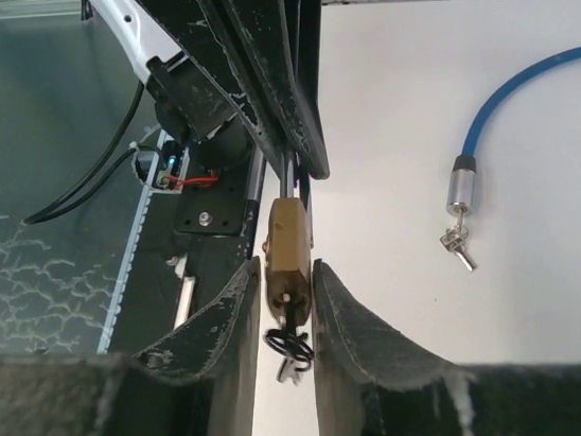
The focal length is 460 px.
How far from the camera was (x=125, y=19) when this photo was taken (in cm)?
36.2

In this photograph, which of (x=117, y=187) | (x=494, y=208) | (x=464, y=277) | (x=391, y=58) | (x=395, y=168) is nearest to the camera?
(x=464, y=277)

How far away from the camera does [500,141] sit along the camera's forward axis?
1.539 ft

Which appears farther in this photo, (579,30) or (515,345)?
(579,30)

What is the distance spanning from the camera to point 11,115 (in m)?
0.589

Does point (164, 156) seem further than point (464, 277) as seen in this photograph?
Yes

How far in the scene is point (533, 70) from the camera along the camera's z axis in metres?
0.498

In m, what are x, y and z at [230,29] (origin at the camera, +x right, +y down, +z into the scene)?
(-0.017, -0.053, 0.129)

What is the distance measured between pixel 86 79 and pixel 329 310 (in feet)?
1.987

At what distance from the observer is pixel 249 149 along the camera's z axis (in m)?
0.493

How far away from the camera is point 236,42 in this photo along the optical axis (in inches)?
5.19

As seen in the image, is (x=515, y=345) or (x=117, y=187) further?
(x=117, y=187)

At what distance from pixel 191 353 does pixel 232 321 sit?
0.057 feet

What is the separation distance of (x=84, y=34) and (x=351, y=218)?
0.481 m

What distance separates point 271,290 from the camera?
0.120 meters

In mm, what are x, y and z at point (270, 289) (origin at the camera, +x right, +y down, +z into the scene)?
(-5, 19, 120)

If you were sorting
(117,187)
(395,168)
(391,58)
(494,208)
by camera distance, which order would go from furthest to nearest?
(391,58), (117,187), (395,168), (494,208)

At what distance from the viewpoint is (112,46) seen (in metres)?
0.626

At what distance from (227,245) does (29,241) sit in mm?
223

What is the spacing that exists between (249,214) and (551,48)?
0.392 meters

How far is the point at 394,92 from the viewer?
0.520 m

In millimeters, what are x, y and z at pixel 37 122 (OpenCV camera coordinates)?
(-321, -121, 577)

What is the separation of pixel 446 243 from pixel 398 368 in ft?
1.227
